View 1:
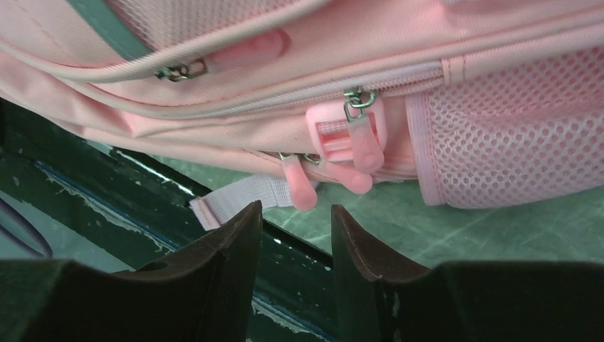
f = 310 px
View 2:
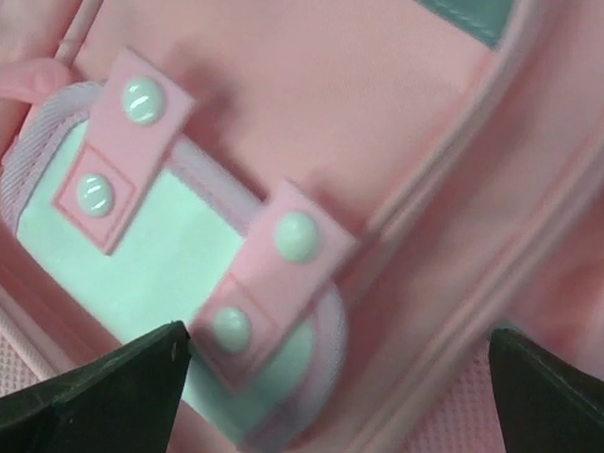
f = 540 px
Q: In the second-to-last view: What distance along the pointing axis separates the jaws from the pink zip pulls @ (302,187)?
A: Something like 17mm.
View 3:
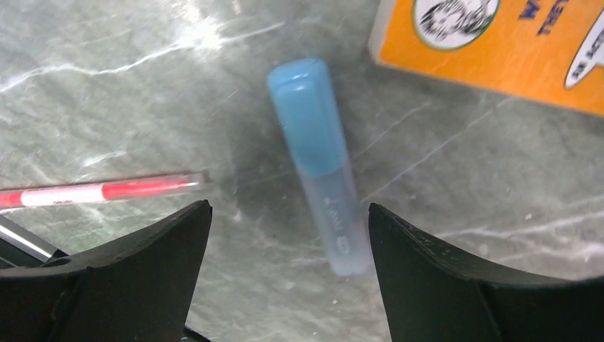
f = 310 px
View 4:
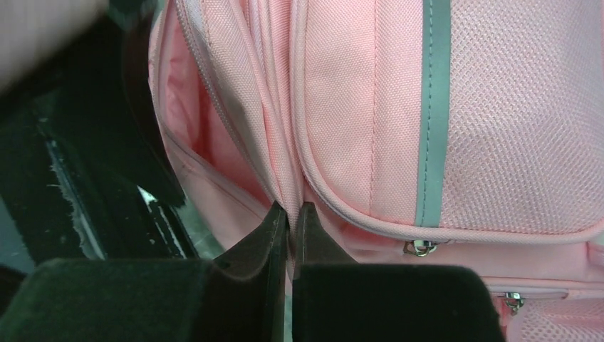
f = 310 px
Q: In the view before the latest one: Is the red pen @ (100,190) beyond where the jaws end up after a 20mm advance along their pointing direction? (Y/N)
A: N
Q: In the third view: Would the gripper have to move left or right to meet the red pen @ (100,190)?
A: Left for the red pen @ (100,190).
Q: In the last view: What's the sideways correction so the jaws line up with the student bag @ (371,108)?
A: Roughly 32mm to the right.
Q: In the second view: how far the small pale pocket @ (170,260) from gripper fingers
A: Something like 52mm.
